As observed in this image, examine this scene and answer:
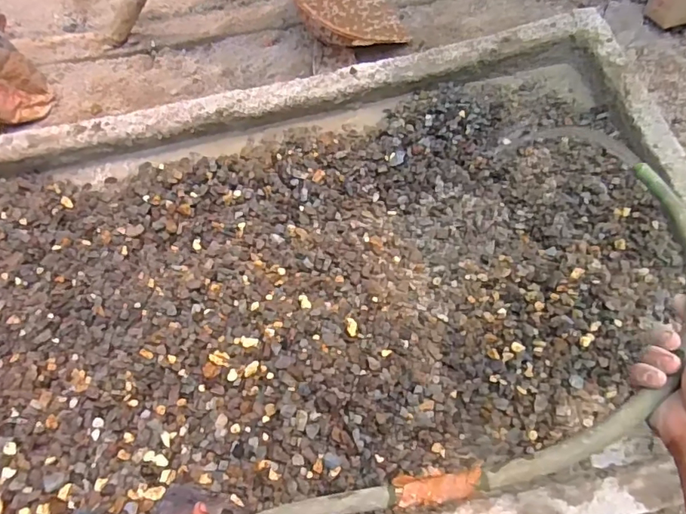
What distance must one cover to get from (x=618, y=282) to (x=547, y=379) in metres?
0.287

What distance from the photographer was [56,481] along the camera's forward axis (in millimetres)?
995

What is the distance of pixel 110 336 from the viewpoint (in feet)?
3.729

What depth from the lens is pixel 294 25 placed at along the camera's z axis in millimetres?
1724

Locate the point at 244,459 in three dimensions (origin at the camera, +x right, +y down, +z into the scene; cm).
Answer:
(-19.7, 40.2, 101.4)

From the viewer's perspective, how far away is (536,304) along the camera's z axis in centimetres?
110.8

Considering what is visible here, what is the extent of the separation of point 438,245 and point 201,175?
60.7 centimetres

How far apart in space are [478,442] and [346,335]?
13.24 inches

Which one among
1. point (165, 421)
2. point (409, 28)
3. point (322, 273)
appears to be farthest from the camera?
point (409, 28)

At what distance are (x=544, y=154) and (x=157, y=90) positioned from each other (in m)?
1.219

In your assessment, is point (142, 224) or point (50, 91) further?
point (50, 91)

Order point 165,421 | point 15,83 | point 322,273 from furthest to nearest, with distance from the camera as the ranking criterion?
point 15,83 → point 322,273 → point 165,421

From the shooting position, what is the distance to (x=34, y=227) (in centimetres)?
121.1

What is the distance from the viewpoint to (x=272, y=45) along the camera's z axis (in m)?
1.703

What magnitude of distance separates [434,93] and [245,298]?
0.710 m

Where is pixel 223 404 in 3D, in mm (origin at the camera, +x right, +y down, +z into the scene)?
(-255, 312, 1081)

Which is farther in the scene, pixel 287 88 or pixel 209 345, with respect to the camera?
pixel 287 88

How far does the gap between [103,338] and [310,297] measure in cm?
47.1

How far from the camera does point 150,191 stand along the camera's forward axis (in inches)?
49.62

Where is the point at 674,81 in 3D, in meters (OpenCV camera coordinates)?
(1.055, -0.560, 1.636)

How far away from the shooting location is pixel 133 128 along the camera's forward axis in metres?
1.280

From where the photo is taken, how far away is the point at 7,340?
1121 millimetres
